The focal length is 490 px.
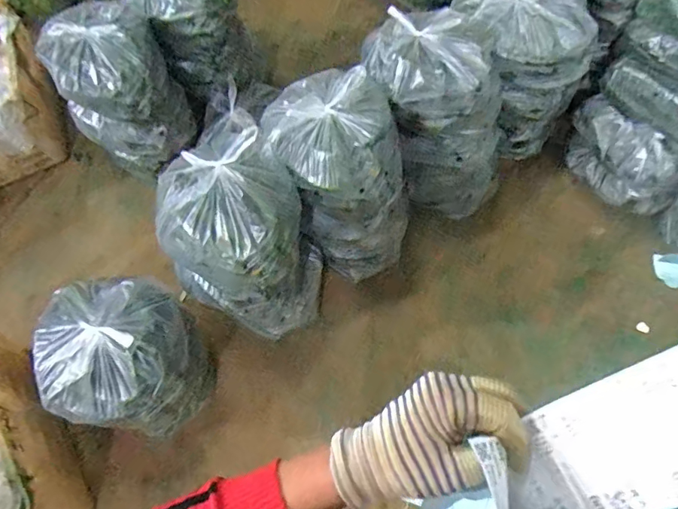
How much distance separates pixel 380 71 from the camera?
1245 millimetres

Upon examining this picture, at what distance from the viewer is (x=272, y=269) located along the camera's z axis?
111.1cm

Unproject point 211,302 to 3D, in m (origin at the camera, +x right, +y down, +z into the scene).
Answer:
(-0.328, 0.123, 1.255)

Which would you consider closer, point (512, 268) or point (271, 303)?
point (271, 303)

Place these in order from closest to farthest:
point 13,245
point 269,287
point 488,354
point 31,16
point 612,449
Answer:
point 612,449, point 269,287, point 488,354, point 13,245, point 31,16

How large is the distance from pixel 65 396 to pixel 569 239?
55.86 inches

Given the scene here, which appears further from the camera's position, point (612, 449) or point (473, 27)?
point (473, 27)

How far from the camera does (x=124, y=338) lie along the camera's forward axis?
111.0 cm

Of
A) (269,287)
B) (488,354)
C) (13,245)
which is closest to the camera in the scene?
(269,287)

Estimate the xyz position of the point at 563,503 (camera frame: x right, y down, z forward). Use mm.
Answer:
(144, 159, 310)

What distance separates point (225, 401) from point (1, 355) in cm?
58.9

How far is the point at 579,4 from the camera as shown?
4.048 feet

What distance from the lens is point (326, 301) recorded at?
1.418 metres

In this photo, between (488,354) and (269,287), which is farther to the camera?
(488,354)

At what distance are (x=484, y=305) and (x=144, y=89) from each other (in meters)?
1.202

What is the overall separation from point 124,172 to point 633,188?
5.497 feet

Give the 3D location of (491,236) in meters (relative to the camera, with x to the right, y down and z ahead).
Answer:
(0.475, -0.057, 1.512)

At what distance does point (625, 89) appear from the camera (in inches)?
50.40

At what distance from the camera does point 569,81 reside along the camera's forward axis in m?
1.348

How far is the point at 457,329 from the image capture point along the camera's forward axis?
1401 millimetres

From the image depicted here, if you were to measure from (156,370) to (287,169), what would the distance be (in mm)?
545

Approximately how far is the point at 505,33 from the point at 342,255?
0.734 meters

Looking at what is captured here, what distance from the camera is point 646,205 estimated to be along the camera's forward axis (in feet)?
4.652
